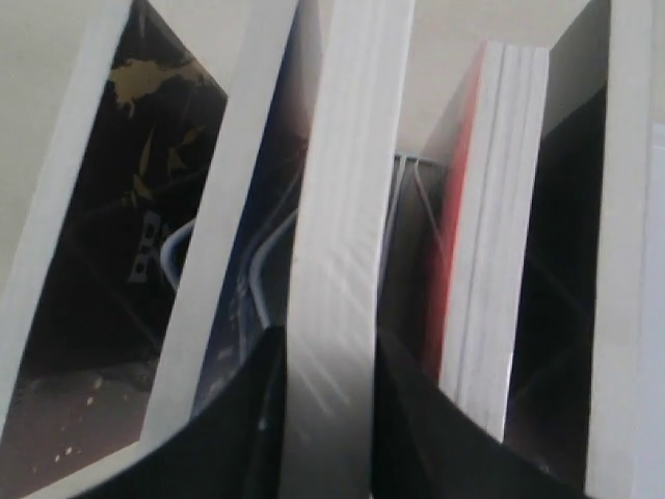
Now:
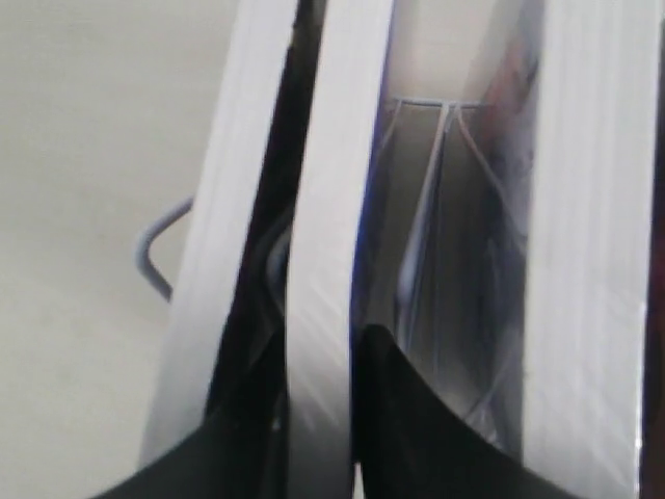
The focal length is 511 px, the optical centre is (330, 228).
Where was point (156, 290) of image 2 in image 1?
hidden
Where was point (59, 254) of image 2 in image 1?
out of view
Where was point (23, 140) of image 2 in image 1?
out of view
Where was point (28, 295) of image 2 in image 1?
out of view
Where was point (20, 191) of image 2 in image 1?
out of view
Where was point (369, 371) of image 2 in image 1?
on the gripper
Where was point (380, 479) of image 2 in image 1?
on the gripper
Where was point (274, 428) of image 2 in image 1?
on the gripper
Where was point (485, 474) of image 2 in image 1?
on the gripper
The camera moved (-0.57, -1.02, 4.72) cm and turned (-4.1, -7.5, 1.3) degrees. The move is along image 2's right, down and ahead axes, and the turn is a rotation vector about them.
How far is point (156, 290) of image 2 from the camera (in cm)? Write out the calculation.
Same point in image 1: hidden, so can't triangulate
Estimated depth ≈ 32.4 cm
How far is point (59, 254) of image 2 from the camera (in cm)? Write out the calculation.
Same point in image 1: out of view, so can't triangulate
Estimated depth ≈ 34.4 cm
